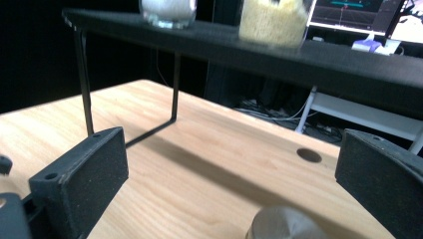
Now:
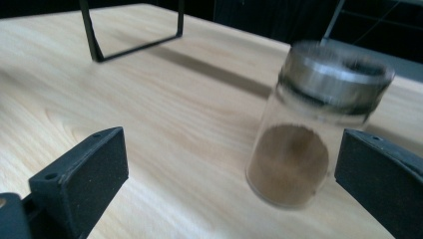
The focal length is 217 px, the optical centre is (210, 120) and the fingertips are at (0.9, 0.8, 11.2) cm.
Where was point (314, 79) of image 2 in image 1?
out of view
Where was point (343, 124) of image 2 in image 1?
out of view
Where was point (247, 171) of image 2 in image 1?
out of view
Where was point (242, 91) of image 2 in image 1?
[228, 191]
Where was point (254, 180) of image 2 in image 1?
out of view
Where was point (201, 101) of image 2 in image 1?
[189, 207]
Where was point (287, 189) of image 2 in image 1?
out of view
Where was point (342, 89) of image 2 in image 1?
out of view
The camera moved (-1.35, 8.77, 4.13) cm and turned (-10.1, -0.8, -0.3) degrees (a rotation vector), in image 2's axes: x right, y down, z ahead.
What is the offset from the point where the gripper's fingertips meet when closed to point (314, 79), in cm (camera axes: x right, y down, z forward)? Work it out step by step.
Match in image 1: out of view, so can't triangulate
Depth ≈ 10.6 cm
Right of the camera = (x − centre x) × depth ÷ focal length = (314 − 210) × 10.6 ÷ 217 = 5.1 cm
Down from the camera = (y − centre y) × depth ÷ focal length = (79 − 120) × 10.6 ÷ 217 = -2.0 cm
Offset = (right, down, depth) − fingertips = (5.1, -2.0, 10.6) − (0.9, 0.8, 11.2) = (4.2, -2.8, -0.6) cm
Would closing now pinch that exact spot? no
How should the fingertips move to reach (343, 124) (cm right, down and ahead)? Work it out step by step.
Match in image 1: out of view, so can't triangulate
Depth ≈ 11.3 cm
Right of the camera = (x − centre x) × depth ÷ focal length = (343 − 210) × 11.3 ÷ 217 = 6.9 cm
Down from the camera = (y − centre y) × depth ÷ focal length = (124 − 120) × 11.3 ÷ 217 = 0.2 cm
Offset = (right, down, depth) − fingertips = (6.9, 0.2, 11.3) − (0.9, 0.8, 11.2) = (6.0, -0.6, 0.1) cm
Would closing now pinch that exact spot? no
